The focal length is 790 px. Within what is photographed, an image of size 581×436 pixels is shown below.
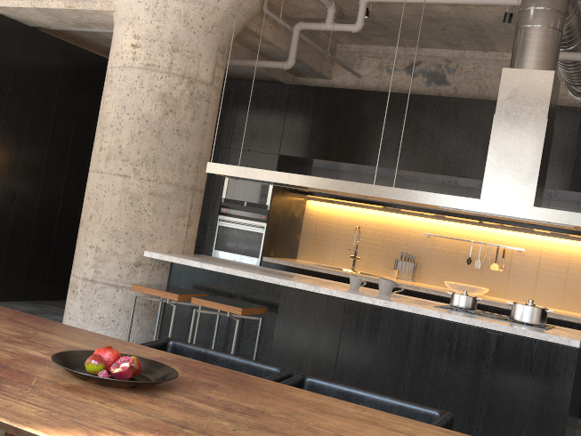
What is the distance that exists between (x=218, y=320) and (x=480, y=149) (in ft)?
11.6

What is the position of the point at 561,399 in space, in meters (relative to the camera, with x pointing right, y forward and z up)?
(1.77, 5.24, -1.19)

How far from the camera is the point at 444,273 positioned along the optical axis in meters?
9.41

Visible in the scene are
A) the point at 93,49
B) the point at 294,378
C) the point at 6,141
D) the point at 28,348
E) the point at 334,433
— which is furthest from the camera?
the point at 93,49

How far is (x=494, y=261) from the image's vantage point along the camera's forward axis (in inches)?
362

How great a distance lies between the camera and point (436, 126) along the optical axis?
8.55 m

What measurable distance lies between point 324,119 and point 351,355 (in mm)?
3898

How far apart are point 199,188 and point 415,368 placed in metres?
2.66

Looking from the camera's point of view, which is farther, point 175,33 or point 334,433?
point 175,33

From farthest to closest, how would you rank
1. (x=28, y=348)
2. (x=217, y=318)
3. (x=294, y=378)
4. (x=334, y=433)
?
(x=217, y=318) → (x=294, y=378) → (x=28, y=348) → (x=334, y=433)

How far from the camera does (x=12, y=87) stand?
8.31 metres

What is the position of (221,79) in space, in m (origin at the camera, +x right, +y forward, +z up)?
(-0.64, 7.30, 1.29)

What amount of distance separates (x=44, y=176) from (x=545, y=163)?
5.60 meters

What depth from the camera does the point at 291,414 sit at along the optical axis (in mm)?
2647

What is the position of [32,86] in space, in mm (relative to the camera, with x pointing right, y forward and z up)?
(-2837, 8560, 1443)

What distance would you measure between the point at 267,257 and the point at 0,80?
3552 mm

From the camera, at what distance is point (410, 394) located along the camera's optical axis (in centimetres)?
565

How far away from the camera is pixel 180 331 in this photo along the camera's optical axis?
688 cm

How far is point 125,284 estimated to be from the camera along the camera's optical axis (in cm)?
680

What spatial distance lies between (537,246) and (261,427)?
7200 millimetres

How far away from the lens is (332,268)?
977 cm

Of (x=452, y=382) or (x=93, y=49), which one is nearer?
(x=452, y=382)

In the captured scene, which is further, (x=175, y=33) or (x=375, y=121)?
(x=375, y=121)
